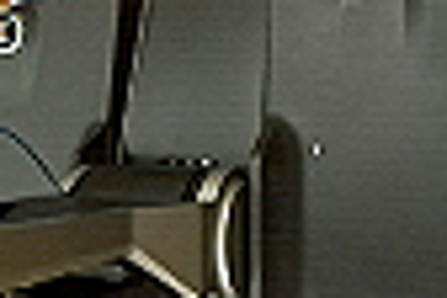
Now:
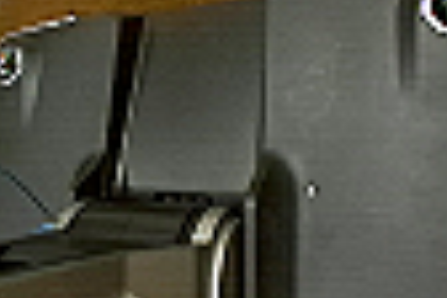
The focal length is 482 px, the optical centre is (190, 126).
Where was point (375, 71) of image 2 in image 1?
[381, 29]
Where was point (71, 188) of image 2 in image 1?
[76, 153]
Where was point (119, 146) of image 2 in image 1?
[122, 114]
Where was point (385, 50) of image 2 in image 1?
[392, 7]
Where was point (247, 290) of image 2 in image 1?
[253, 248]
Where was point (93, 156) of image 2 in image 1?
[96, 124]
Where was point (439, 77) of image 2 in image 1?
out of view
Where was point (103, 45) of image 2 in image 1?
[104, 11]
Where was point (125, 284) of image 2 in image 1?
[130, 237]
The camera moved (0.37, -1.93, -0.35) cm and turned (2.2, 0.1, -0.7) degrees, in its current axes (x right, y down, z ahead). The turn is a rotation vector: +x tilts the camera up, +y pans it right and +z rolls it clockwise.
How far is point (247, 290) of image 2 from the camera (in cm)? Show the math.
Same point in image 1: (253, 248)
Lens distortion: small
Without the rotation = (253, 248) rotated by (-2.2, -0.1, 0.7) degrees = (251, 269)
Shift in y = 269 - 290 = -21 px
Pixels from centre = 269 - 126 = 143 px
Depth = (focal length × move down - pixels from centre × move ahead) / shift = (482 × (-1.93) - 143 × (-0.35)) / (-21) = (-930.26 - (-50.05)) / (-21) = -880.21 / (-21) = 41.9 cm
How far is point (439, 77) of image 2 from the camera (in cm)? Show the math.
Same point in image 1: out of view, so can't triangulate
Depth ≈ 41.6 cm
